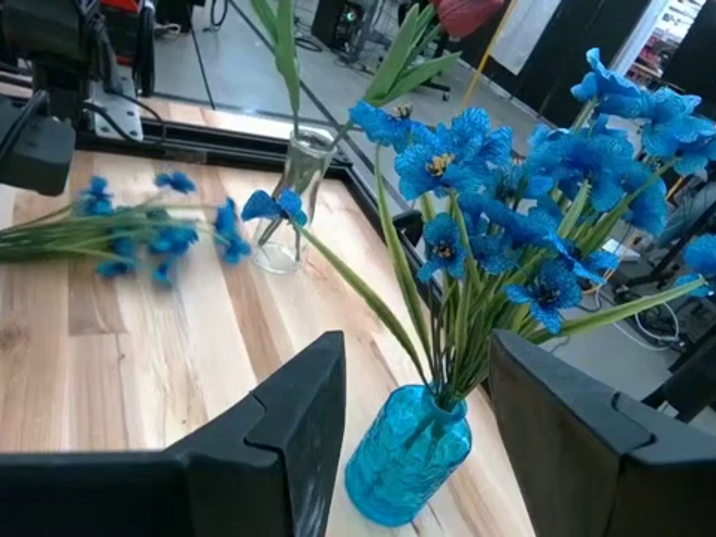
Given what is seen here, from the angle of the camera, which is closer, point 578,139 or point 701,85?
point 578,139

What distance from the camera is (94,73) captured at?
21.22 inches

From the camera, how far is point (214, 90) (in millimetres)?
3233

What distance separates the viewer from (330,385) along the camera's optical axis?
0.082 meters

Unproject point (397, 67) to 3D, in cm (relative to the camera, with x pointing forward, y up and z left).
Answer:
(38.5, 16.0, -3.2)

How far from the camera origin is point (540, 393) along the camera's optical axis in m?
0.076

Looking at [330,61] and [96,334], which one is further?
[330,61]

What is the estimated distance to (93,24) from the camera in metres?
0.500

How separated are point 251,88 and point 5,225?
336.2cm

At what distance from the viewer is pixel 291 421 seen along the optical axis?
0.214 feet

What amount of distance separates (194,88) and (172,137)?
2.798 meters

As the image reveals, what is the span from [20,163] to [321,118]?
133.44 inches

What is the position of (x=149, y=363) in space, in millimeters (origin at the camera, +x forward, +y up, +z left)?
(378, -73, 161)

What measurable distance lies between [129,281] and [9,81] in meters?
0.382

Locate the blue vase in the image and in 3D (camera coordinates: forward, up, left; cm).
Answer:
[403,454], at (30.0, -11.6, -2.9)

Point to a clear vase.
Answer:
(309,164)

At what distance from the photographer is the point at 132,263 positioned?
45.5 cm

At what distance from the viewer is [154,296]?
1.426 ft

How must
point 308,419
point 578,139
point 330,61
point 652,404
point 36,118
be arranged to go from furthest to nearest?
point 330,61 > point 652,404 > point 36,118 > point 578,139 > point 308,419
